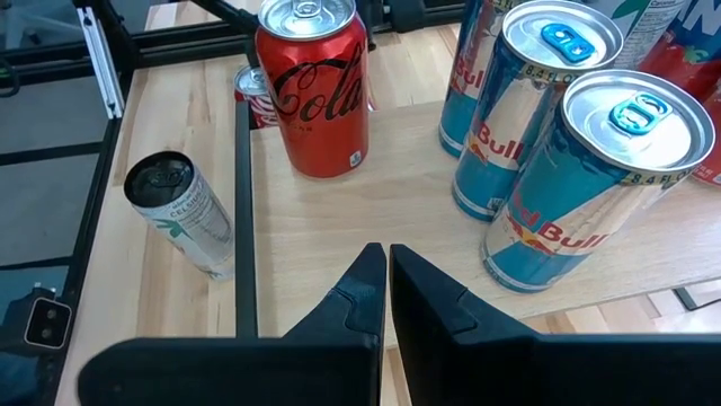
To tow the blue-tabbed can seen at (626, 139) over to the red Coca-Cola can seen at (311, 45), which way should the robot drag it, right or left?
left

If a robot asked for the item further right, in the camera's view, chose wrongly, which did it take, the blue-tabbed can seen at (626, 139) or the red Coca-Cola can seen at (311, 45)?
the red Coca-Cola can

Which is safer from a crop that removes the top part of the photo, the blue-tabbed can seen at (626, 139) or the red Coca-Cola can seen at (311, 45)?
the blue-tabbed can

